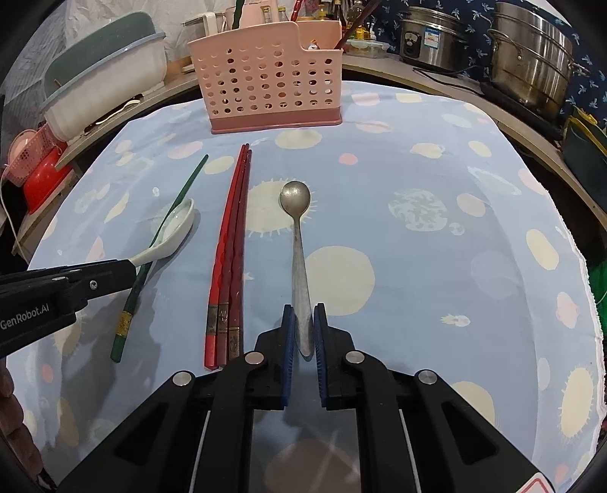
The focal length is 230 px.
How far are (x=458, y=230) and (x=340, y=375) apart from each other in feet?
0.493

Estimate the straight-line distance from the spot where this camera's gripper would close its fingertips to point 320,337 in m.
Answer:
0.038

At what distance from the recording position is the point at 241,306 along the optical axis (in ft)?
0.457

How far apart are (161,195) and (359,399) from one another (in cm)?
25.6

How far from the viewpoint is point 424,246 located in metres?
0.152

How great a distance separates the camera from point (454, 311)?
122 mm

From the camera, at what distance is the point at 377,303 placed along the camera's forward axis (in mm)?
134

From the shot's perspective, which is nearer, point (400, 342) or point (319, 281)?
point (400, 342)

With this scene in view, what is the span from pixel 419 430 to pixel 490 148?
1.090 ft

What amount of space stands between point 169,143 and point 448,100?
1.619 ft

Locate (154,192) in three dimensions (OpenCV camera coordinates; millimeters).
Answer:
(-170, -70, 220)

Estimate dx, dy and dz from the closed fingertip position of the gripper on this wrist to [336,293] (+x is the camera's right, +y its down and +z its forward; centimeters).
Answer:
(1.8, -1.3, 1.2)

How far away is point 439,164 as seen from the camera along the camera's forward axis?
205 mm

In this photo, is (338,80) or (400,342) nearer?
(400,342)

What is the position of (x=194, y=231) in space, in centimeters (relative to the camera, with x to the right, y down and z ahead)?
(-9.3, -2.0, 18.1)

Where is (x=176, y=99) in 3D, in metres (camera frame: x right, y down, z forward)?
(-0.315, -0.380, 0.417)

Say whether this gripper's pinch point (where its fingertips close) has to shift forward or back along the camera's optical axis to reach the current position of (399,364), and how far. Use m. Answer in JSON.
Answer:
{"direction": "back", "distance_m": 0.018}

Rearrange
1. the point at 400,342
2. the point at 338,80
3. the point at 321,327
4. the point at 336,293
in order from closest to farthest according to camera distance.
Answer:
the point at 321,327 < the point at 400,342 < the point at 336,293 < the point at 338,80

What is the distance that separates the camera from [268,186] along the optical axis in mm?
205

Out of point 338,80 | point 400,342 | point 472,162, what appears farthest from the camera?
point 338,80

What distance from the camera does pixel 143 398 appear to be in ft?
0.341

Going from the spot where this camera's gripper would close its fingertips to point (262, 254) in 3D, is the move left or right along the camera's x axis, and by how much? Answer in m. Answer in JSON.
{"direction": "left", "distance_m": 0.031}

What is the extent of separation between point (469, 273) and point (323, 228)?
0.366 feet

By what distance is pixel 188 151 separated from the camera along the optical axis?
263 mm

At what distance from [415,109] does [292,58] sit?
0.675 ft

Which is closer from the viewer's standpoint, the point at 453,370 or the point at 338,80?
the point at 453,370

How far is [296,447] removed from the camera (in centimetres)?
9.0
